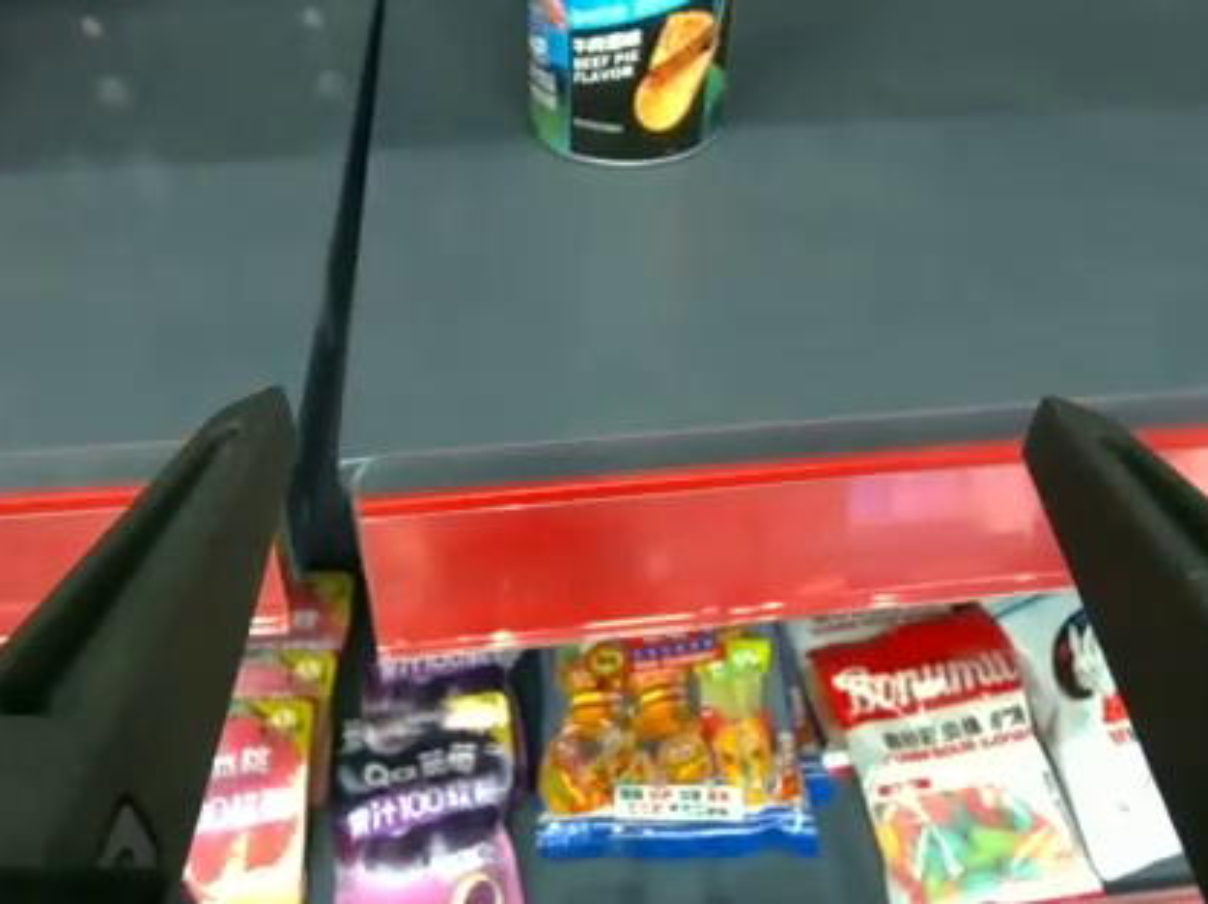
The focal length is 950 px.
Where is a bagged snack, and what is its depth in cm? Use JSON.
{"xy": [1081, 722], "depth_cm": 57.9}
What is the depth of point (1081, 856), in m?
0.555
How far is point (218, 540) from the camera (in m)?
0.100
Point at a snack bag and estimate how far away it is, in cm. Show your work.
Position in the image: (960, 795)
Edges: (863, 798), (1037, 745)
Size in pixels = √((1037 - 863)² + (798 - 745)²) = 182 px
Physical size ≈ 10.9 cm
Depth = focal length × physical size / size in pixels = 950 × 10.9 / 182 = 56.9 cm
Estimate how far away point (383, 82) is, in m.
0.349
